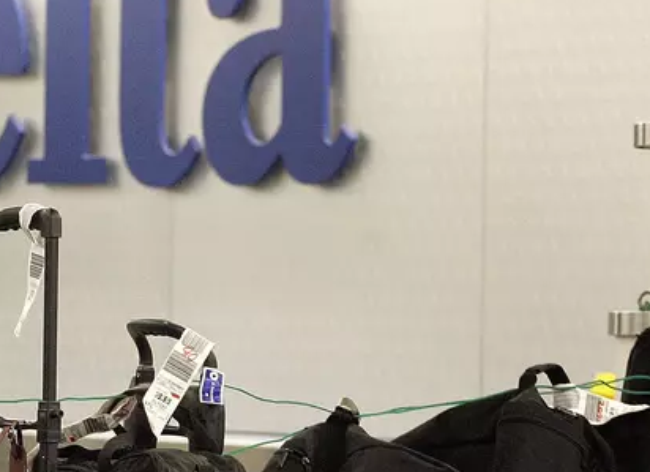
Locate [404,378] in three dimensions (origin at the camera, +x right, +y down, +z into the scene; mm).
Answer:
(247, 440, 14759)

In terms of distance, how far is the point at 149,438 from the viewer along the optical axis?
7.07 meters

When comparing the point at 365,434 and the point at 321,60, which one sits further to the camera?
the point at 321,60

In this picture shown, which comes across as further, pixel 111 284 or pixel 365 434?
pixel 111 284

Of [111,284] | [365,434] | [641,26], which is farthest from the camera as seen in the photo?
[111,284]

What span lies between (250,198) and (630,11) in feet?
6.70

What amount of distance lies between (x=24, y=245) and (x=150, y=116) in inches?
39.4

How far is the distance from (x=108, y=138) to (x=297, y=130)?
134 centimetres

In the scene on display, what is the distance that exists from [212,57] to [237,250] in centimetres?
63

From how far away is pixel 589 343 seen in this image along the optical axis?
45.6ft

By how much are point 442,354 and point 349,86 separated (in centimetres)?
95

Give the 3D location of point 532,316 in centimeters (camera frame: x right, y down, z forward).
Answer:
(62, 24, 1414)

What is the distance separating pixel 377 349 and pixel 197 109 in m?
1.23

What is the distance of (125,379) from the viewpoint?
16.3m

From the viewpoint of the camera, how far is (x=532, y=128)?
1417 cm

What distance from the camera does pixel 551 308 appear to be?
1404cm

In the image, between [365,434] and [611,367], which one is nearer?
[365,434]

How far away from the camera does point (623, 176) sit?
13771mm

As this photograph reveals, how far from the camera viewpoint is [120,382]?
644 inches

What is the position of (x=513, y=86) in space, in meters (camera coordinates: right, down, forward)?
(0.56, -0.45, 14.28)

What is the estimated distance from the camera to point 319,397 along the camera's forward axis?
598 inches

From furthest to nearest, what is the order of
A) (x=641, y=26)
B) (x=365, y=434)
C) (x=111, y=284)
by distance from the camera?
(x=111, y=284) → (x=641, y=26) → (x=365, y=434)

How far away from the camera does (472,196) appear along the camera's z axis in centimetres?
1444
